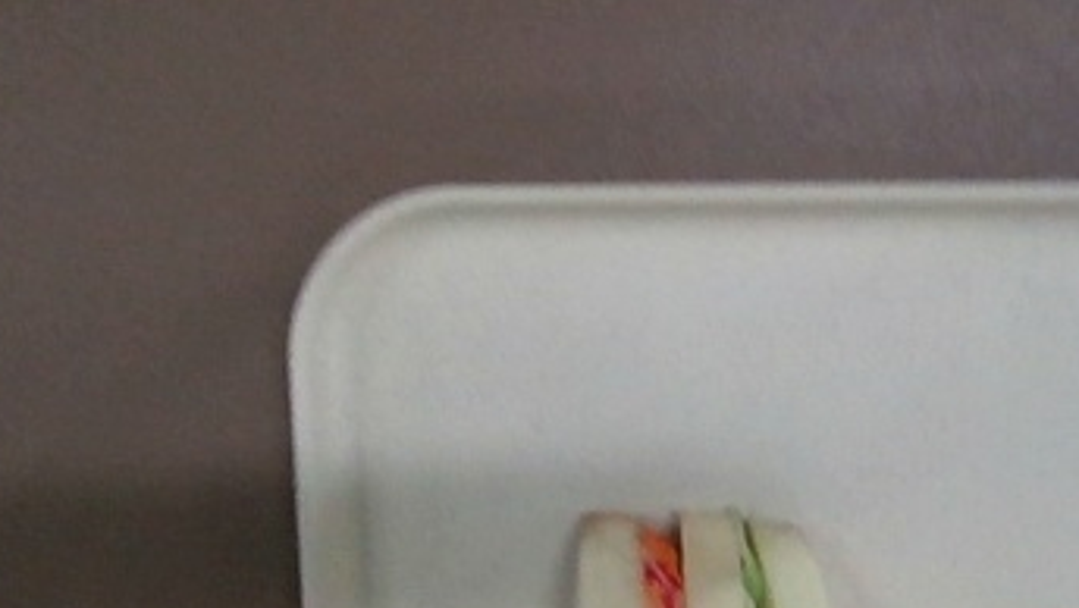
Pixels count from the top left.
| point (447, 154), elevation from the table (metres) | 0.000 |
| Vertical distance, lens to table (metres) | 0.255 |
